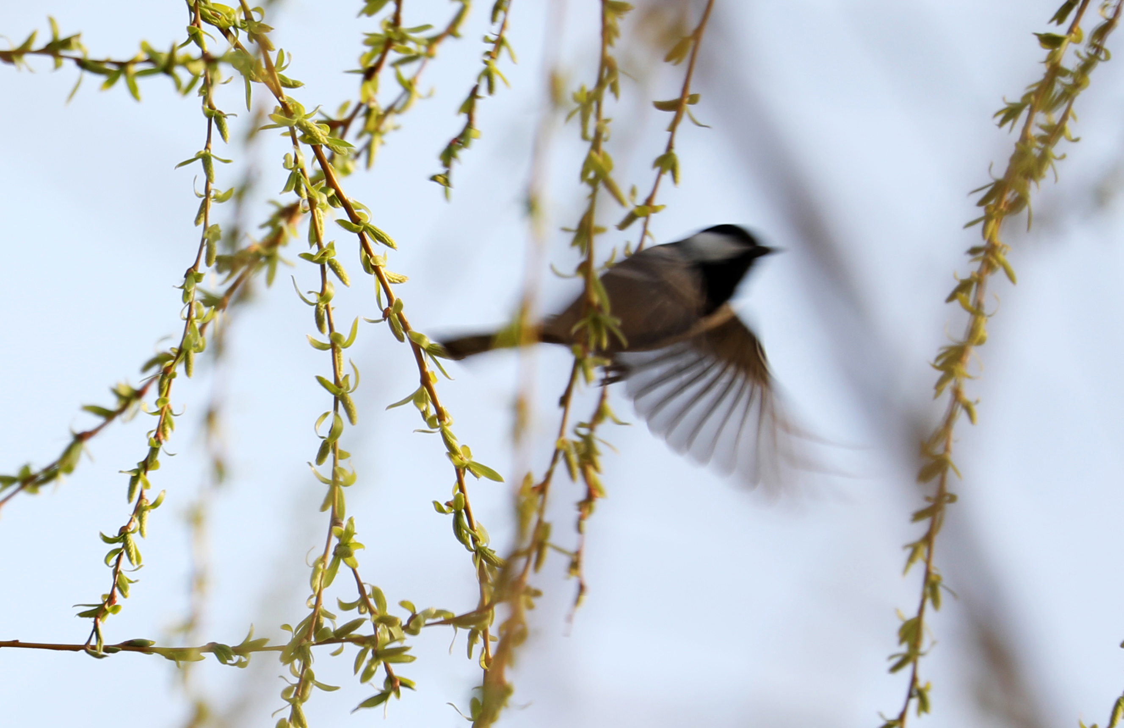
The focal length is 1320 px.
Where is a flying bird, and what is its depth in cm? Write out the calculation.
Pixel: (686, 350)
Endpoints: (608, 269), (787, 458)
Apparent size = √((787 − 608)² + (458 − 269)²) = 260 px
Physical size ≈ 8.8 cm
Distance from the camera = focal length × physical size ÷ apparent size = 1320 × 8.8 ÷ 260 = 44.7 cm
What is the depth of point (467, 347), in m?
0.43
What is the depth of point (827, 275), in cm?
38.6
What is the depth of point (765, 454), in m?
0.44
